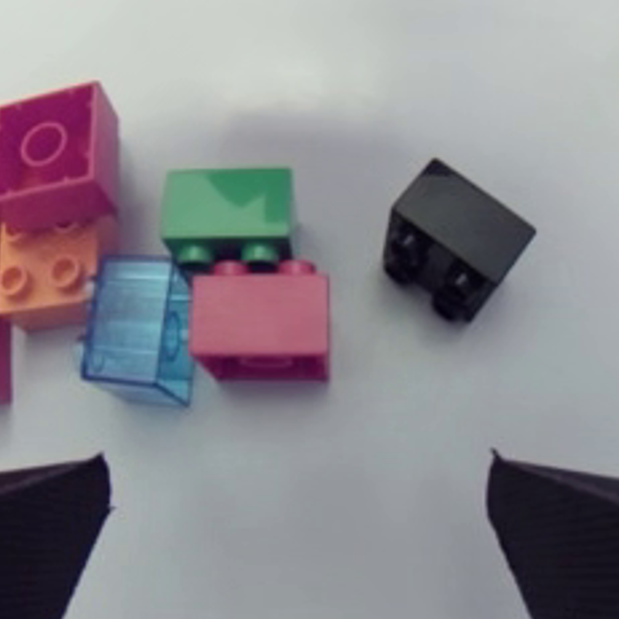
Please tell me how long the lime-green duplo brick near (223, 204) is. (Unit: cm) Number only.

3.1

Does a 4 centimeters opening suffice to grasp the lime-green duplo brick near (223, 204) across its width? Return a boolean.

true

